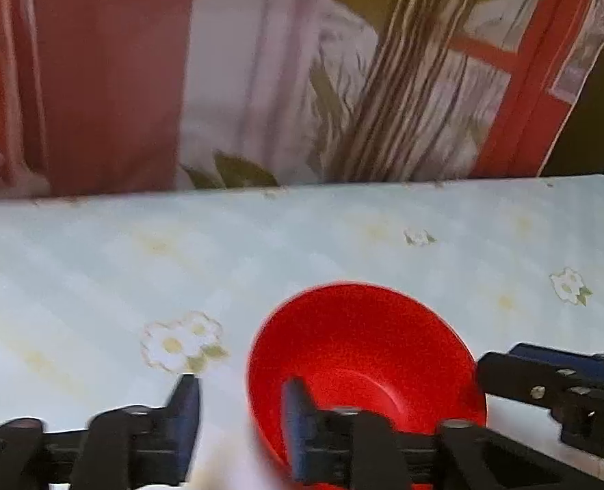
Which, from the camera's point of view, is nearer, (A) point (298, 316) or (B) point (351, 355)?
(A) point (298, 316)

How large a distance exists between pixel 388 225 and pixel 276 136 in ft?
0.40

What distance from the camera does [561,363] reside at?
0.21m

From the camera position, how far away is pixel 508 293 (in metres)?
0.36

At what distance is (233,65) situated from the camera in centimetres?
35.9

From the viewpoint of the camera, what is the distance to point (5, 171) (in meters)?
0.36

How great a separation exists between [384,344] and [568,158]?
1.319 ft

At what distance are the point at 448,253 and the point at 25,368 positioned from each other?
0.959 ft

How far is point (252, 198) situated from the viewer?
0.37 metres

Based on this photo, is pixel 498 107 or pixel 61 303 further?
pixel 498 107

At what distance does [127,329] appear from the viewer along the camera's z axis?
10.49 inches

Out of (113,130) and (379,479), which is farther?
(113,130)

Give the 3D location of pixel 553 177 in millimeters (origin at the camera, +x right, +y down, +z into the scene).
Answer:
(276, -75, 506)

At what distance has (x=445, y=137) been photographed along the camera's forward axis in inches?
17.69

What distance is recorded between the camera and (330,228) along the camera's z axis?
362mm

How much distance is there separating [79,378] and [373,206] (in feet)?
0.82

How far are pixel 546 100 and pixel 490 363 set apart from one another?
13.24 inches

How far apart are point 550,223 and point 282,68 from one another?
0.905 ft

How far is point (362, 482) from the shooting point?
0.245 feet

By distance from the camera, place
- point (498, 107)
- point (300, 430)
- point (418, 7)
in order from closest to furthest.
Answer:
point (300, 430) < point (418, 7) < point (498, 107)

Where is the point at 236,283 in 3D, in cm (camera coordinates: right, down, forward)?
(-4.0, 2.3, 30.7)

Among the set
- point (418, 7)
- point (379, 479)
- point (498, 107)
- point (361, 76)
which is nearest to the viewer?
point (379, 479)

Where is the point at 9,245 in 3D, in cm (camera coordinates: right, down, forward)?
(-18.3, -0.1, 28.5)
